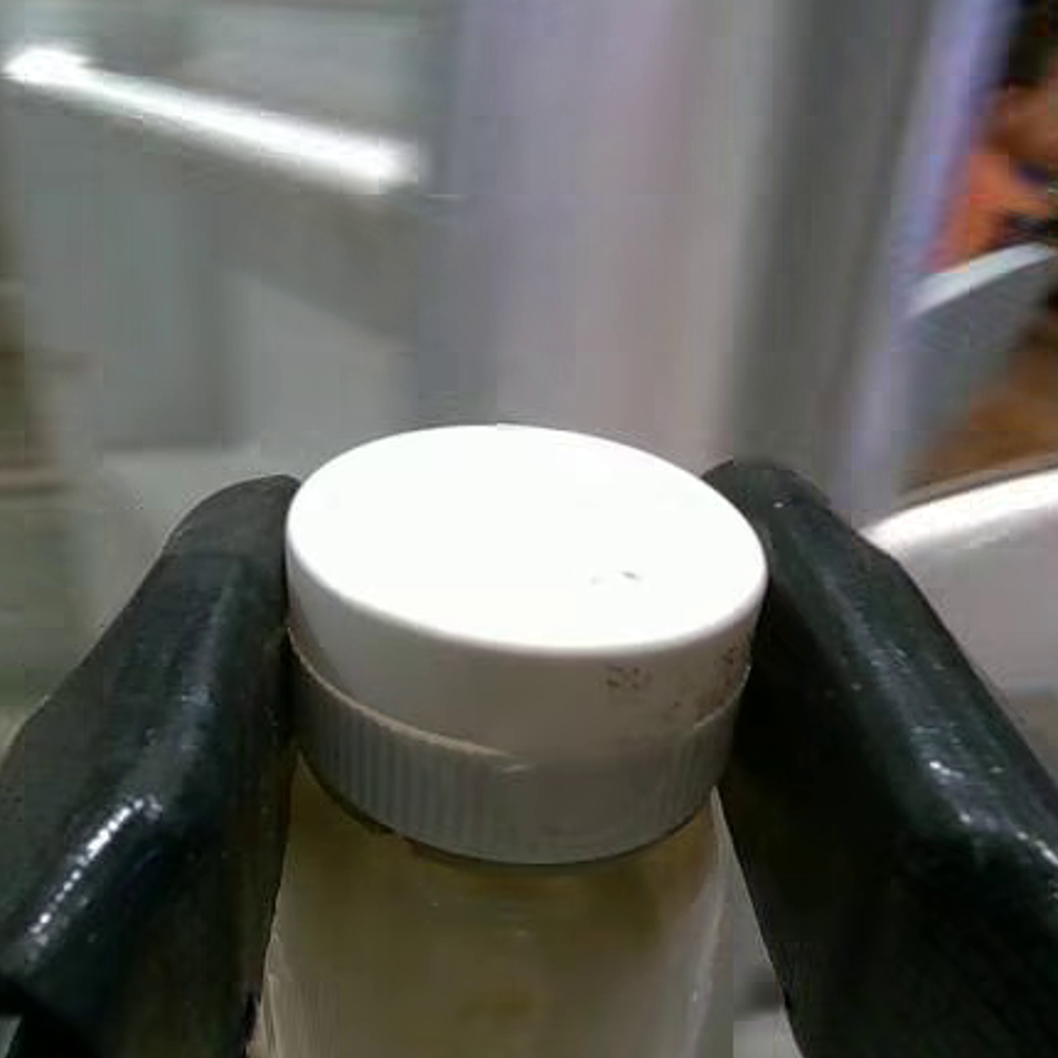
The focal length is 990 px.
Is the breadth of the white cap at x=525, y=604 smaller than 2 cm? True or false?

false

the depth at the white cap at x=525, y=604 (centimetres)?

Roughly 6.7 cm from the viewpoint.

